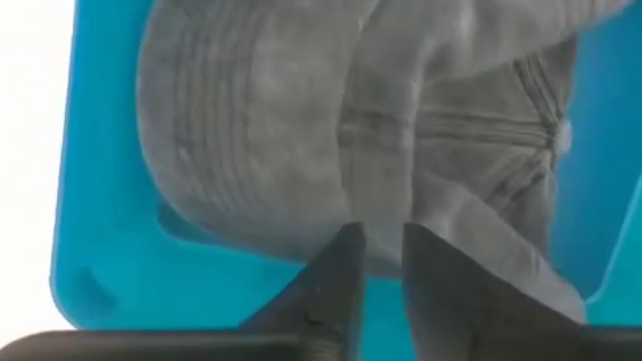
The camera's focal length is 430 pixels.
**Question:** Would the surface at (470,241) be more than 10cm from the camera in this shot? True or false?
**Answer:** true

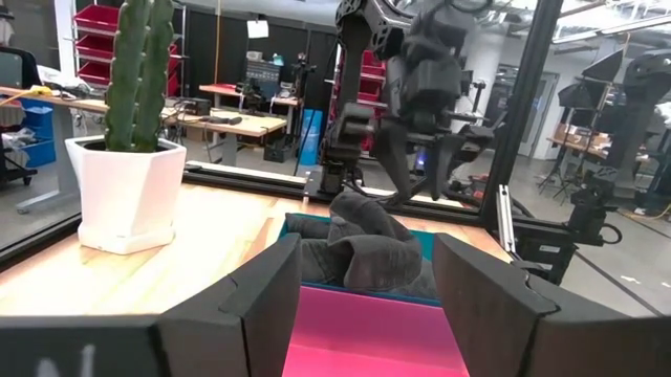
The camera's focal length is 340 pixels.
**Question:** Would the surface at (492,141) be more than 70cm from the camera in this shot? True or false?
**Answer:** false

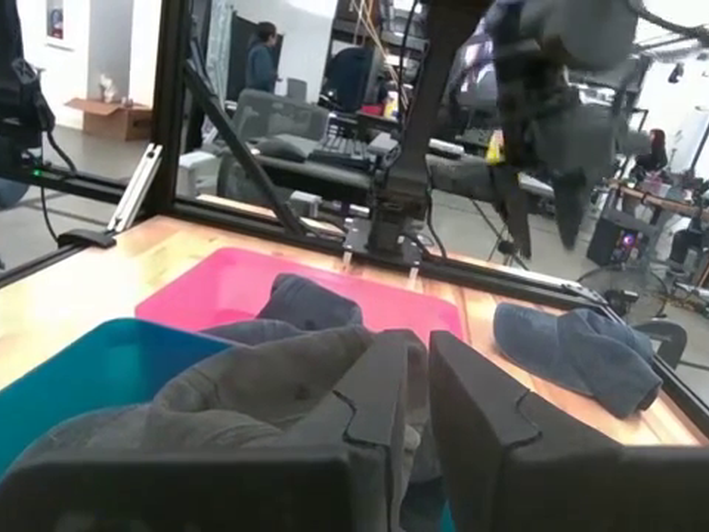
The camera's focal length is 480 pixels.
**Question:** Would the surface at (315,179) be more than 230cm from the camera in this shot? True or false?
**Answer:** false

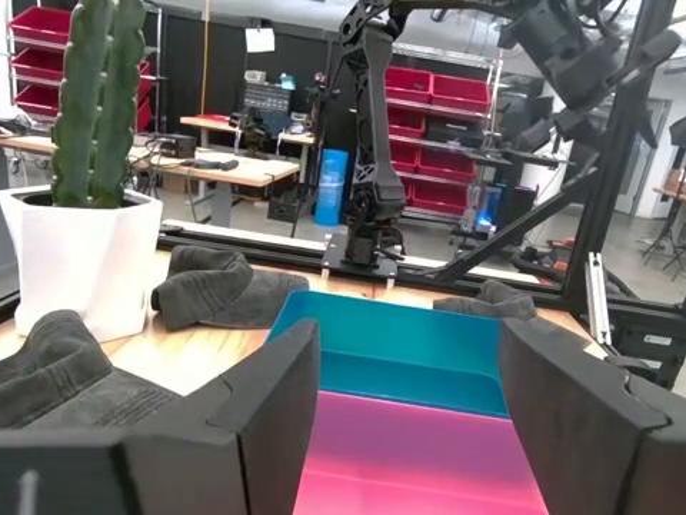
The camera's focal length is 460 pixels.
**Question:** Would the surface at (373,112) be more than 30cm from the camera in this shot? True or false?
**Answer:** true

